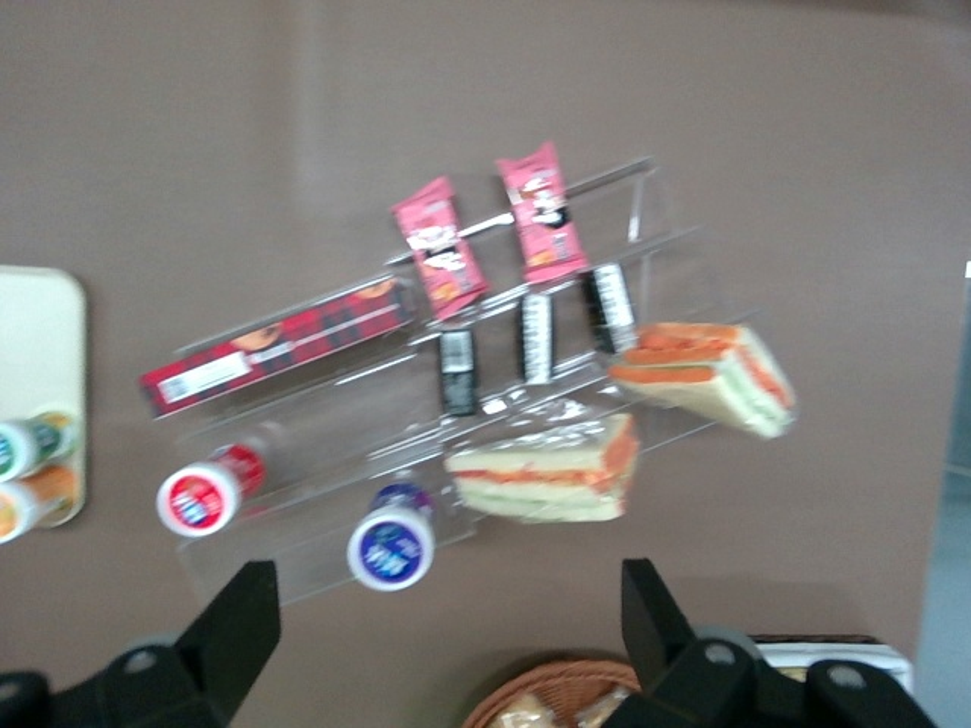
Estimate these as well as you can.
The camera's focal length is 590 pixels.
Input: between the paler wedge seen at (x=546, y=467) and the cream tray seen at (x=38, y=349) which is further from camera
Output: cream tray
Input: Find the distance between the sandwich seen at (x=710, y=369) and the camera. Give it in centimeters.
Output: 37.8
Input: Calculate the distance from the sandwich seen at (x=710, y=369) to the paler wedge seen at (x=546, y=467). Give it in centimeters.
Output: 12.7
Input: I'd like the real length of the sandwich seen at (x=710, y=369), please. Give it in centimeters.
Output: 13.4
